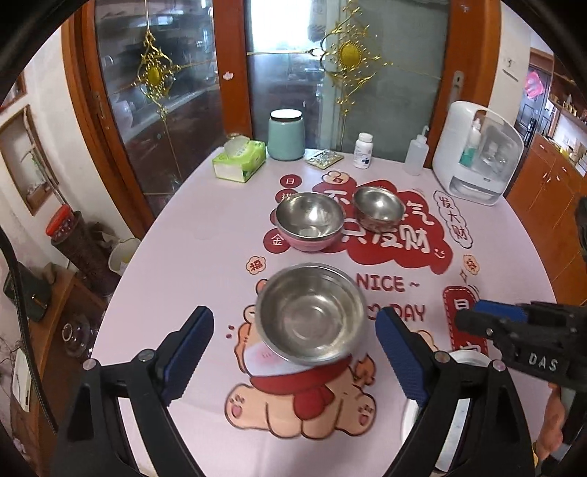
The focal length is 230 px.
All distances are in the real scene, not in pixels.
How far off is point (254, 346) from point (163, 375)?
0.864 ft

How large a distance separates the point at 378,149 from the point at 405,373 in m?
0.779

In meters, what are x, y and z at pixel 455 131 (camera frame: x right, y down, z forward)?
(0.455, -0.327, 0.441)

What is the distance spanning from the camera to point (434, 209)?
50.9 cm

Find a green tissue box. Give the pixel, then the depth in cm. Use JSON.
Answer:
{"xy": [240, 161], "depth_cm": 52.9}

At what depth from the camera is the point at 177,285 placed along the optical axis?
369 millimetres

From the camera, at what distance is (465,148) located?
0.444 meters

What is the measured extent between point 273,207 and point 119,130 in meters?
0.916

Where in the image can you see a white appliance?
[477, 154]

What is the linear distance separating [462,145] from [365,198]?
351 mm

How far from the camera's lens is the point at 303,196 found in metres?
0.419

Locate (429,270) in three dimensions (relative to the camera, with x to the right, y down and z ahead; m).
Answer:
(0.274, 0.044, 0.388)

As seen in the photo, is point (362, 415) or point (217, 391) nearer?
point (362, 415)

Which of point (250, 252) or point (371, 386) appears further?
point (250, 252)

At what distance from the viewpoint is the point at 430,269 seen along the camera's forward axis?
0.391 meters

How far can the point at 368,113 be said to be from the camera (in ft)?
1.958

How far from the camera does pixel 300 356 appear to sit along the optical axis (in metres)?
0.285

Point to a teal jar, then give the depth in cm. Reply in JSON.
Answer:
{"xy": [286, 133], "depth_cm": 56.4}

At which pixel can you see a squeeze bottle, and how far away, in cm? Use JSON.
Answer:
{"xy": [416, 154], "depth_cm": 56.2}

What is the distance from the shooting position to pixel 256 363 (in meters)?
0.290

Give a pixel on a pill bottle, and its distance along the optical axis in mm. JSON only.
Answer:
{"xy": [363, 150], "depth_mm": 569}
